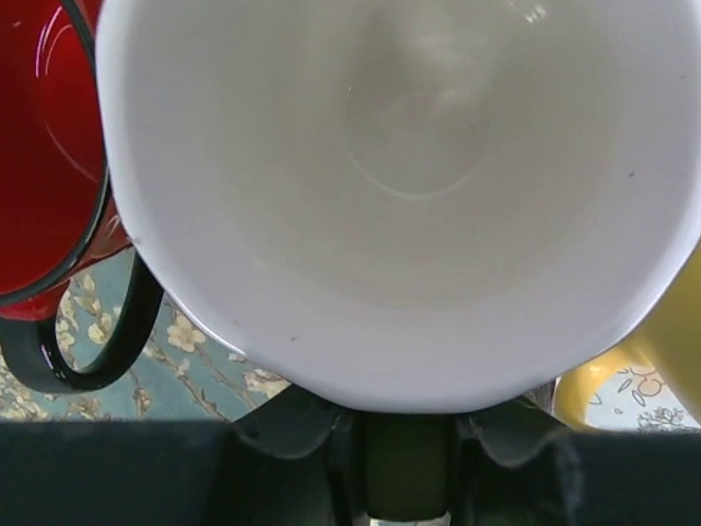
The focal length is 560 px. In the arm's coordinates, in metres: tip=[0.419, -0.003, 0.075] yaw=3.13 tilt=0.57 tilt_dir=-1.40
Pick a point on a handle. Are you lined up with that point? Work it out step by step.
Handle: at (30, 351)
Spot straight below the gripper: (407, 329)
Offset right in the picture ~ -0.089 m
Offset up in the picture ~ 0.000 m
Picture right, in the arm's axes = (cos(yaw), sin(yaw)) = (cos(3.13), sin(3.13)) = (-1.000, 0.012)
Picture up, in the arm's axes = (-sin(yaw), cos(yaw)) = (-0.012, -1.000)
Move = offset right * picture right + offset up * picture up = -0.089 * (-1.000, 0.012) + 0.000 * (-0.012, -1.000) = (0.089, -0.001) m
New position = tip + move = (0.419, -0.003) + (0.089, -0.001) = (0.508, -0.004) m
Length of the move = sqrt(0.089**2 + (-0.001)**2) = 0.089 m
Lined up (within 0.02 m)? 0.089 >= 0.02, so no
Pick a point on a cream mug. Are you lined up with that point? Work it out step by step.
Cream mug: at (430, 122)
Spot straight below the gripper: (407, 329)
Offset right in the picture ~ 0.005 m
Offset up in the picture ~ 0.055 m
Picture right, in the arm's axes = (cos(yaw), sin(yaw)) = (cos(3.13), sin(3.13)) = (-1.000, 0.012)
Picture up, in the arm's axes = (-sin(yaw), cos(yaw)) = (-0.012, -1.000)
Move = offset right * picture right + offset up * picture up = 0.005 * (-1.000, 0.012) + 0.055 * (-0.012, -1.000) = (-0.006, -0.055) m
New position = tip + move = (0.419, -0.003) + (-0.006, -0.055) = (0.413, -0.058) m
Length of the move = sqrt((-0.006)**2 + (-0.055)**2) = 0.055 m
Lined up (within 0.02 m)? 0.055 >= 0.02, so no
